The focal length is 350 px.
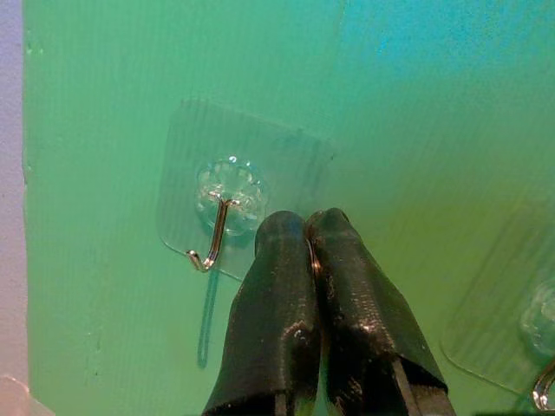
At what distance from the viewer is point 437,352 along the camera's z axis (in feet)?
0.35

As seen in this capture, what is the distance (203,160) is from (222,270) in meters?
0.04

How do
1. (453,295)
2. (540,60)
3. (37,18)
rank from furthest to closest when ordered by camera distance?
1. (37,18)
2. (453,295)
3. (540,60)

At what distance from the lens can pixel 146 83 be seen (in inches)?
4.73

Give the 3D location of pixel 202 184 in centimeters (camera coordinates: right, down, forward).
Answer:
(-2.6, -0.7, 12.2)

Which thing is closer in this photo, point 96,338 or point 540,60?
point 540,60

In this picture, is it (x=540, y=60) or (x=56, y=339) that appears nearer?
(x=540, y=60)

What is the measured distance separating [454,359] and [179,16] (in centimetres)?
13.6

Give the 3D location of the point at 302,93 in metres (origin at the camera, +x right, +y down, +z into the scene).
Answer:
(0.007, -0.032, 0.103)

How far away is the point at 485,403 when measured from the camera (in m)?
0.11

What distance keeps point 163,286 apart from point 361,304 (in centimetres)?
10.0

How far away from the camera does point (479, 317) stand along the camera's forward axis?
101 millimetres

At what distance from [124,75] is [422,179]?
0.343 feet

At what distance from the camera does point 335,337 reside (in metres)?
0.06

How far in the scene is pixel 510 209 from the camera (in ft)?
0.30

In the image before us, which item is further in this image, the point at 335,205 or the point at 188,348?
the point at 188,348

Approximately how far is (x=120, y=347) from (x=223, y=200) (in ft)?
0.31

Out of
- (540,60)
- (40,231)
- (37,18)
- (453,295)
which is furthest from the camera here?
(40,231)

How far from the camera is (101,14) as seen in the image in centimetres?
11.9

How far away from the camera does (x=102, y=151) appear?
134mm

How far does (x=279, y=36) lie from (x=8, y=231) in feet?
0.53

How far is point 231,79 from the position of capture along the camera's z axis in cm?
10.9

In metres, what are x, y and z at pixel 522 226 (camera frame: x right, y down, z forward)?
(0.064, 0.006, 0.092)
